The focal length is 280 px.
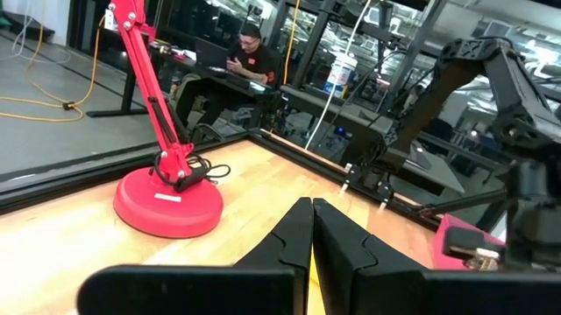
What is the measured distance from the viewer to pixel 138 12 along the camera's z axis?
380mm

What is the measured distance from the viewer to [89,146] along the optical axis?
213.0 cm

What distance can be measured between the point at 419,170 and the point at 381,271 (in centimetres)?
109.8

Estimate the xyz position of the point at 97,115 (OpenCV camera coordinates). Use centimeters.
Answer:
(-177.1, -43.6, 268.6)

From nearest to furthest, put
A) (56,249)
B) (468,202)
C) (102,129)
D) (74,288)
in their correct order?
(74,288) → (56,249) → (468,202) → (102,129)

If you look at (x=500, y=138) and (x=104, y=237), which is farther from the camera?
(x=500, y=138)

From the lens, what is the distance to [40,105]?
2428mm

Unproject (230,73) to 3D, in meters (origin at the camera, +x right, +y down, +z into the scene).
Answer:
(-0.421, -0.694, 2.244)

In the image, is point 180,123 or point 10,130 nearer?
point 180,123

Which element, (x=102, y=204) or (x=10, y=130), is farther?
(x=10, y=130)

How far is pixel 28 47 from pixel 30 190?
4.817 metres

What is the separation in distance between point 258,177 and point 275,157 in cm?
17.6

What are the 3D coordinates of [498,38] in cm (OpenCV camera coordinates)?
(37.6, -21.3, 49.1)

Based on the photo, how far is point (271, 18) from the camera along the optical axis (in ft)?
10.946

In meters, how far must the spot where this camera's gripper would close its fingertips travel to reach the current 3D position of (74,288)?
0.267

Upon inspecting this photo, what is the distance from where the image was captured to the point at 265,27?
336.0 cm

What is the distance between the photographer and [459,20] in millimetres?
3125

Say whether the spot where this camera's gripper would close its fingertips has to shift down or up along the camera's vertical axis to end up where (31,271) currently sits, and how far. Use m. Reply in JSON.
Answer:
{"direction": "down", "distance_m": 0.082}

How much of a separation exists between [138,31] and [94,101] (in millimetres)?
3152

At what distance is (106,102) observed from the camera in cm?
304.8

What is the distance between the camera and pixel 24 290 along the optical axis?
0.787ft

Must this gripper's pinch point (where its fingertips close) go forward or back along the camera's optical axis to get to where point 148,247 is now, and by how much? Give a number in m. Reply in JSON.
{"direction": "forward", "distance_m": 0.223}

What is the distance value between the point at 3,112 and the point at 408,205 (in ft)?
9.240

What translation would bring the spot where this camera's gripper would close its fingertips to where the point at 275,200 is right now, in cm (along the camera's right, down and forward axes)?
(-2.5, 6.0, 44.7)

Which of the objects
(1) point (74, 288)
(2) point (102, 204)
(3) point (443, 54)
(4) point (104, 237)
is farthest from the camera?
(3) point (443, 54)

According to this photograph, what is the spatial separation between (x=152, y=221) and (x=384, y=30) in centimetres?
123.2

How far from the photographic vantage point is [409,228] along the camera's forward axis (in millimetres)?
677
